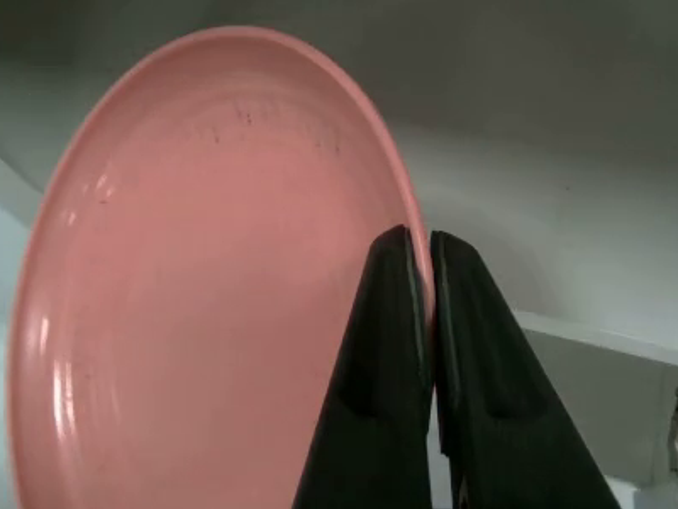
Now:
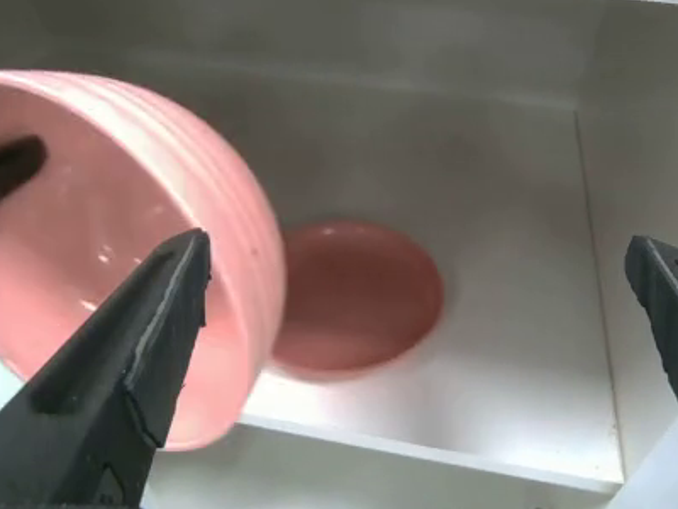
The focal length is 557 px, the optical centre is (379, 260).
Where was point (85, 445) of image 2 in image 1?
on the gripper
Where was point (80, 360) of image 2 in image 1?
on the gripper
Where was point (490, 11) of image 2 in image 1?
out of view
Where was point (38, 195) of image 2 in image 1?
out of view
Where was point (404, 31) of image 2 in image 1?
out of view
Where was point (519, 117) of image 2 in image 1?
out of view
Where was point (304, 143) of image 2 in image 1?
out of view
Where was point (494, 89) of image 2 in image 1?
out of view
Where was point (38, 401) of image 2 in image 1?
on the gripper
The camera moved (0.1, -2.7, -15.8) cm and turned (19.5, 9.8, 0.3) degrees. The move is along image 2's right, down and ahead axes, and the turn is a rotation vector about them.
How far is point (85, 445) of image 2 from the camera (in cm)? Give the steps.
Match in image 1: it moves with the camera, so can't triangulate
Depth ~ 7.1 cm
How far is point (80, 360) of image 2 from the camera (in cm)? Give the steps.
Match in image 1: it moves with the camera, so can't triangulate
Depth ~ 8.3 cm
